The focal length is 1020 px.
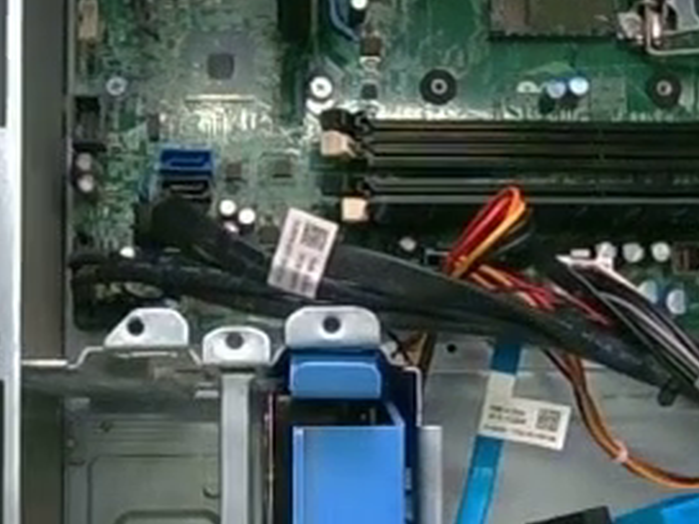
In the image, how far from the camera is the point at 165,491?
0.33 m

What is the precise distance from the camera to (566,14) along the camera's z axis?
35.0 cm

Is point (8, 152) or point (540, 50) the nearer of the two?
point (8, 152)

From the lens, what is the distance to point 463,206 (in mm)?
321

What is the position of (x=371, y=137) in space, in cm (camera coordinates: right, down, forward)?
(0.6, -3.8, 33.2)

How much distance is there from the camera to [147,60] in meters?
0.34

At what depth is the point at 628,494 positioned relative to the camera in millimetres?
343

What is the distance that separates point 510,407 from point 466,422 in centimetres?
5.2

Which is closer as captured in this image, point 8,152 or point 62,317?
point 8,152

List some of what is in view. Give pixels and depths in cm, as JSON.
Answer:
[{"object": "disk", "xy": [345, 499], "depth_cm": 18.4}]

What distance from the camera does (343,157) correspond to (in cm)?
32.5

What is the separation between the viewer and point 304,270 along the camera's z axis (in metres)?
0.26

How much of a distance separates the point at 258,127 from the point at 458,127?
0.211 feet

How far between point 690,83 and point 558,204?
0.07 metres

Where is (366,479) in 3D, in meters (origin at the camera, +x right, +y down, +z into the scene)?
(0.003, 0.040, 0.185)

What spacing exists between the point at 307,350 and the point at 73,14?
7.90 inches

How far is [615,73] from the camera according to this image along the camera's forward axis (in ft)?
1.15

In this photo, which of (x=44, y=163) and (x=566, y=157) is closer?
(x=44, y=163)
